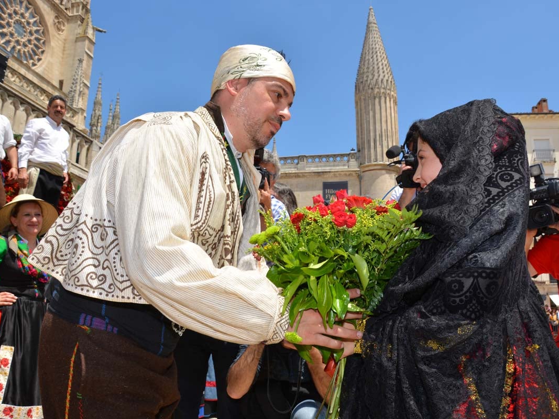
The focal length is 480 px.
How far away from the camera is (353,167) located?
3007 centimetres

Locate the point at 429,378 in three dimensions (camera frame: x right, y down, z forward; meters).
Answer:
(0.55, 0.62, 1.74)

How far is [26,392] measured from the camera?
13.7ft

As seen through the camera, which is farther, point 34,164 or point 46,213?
point 34,164

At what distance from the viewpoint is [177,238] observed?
1.53 metres

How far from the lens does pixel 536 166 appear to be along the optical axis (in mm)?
3762

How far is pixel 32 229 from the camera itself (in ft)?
15.9

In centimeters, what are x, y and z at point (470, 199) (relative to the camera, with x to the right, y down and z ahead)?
(75, -4, 187)

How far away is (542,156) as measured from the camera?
36455mm

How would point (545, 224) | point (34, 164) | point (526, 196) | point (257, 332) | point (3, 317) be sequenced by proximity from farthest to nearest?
point (34, 164)
point (3, 317)
point (545, 224)
point (526, 196)
point (257, 332)

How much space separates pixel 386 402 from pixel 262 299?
2.22 ft

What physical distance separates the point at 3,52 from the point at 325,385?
2891 centimetres

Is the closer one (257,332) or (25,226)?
(257,332)

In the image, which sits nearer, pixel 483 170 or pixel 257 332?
pixel 257 332

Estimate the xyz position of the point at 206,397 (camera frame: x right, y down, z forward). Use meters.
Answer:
(-0.66, 1.71, 4.33)

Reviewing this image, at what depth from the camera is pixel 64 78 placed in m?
35.5

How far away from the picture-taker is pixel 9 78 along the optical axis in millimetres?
27211

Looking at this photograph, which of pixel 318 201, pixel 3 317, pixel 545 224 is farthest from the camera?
pixel 3 317

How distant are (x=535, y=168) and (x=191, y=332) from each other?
292 cm

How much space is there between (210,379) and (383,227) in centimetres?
295

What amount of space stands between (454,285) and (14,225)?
4.53 meters

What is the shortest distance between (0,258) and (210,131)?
3355mm

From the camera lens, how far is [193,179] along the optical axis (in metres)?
1.79
